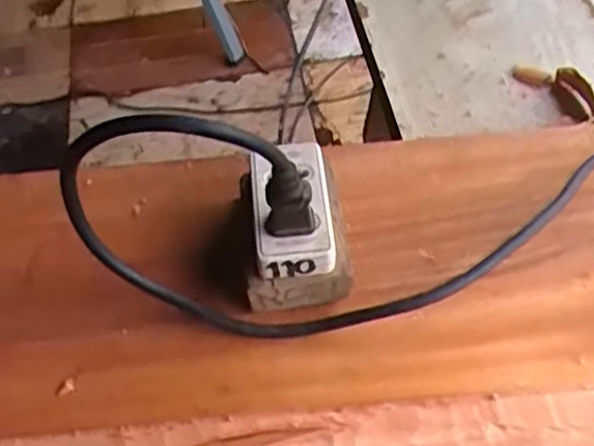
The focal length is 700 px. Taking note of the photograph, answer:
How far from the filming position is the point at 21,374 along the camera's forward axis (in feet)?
1.288

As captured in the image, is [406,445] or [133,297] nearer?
[406,445]

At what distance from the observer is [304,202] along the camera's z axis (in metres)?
0.354

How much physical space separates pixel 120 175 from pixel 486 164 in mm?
242

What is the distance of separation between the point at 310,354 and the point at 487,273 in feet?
0.379

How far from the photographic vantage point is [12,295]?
42.9 centimetres

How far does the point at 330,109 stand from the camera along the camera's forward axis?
1729 mm

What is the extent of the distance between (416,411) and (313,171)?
0.143 metres

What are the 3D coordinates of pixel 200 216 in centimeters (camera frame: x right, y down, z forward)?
(-6.3, -0.4, 45.5)

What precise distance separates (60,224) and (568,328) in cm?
31.5

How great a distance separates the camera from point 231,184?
47.8cm

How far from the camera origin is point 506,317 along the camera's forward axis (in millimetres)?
400

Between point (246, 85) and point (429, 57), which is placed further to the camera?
point (246, 85)

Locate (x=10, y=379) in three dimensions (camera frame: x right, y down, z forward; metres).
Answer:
(-0.162, 0.088, 0.392)

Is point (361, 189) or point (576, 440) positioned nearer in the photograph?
point (576, 440)

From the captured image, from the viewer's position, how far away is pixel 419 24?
0.572 m

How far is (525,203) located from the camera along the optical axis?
433mm

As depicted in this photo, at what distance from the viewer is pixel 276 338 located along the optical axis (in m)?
0.397

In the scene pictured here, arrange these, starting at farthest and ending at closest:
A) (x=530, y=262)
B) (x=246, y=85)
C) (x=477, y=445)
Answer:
(x=246, y=85) > (x=530, y=262) > (x=477, y=445)

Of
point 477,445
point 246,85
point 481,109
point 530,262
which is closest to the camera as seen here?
point 477,445

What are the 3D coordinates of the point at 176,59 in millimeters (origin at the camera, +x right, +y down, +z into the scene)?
(-299, -406, 1726)

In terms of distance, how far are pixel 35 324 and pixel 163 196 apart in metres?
0.113

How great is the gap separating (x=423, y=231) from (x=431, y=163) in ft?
0.163
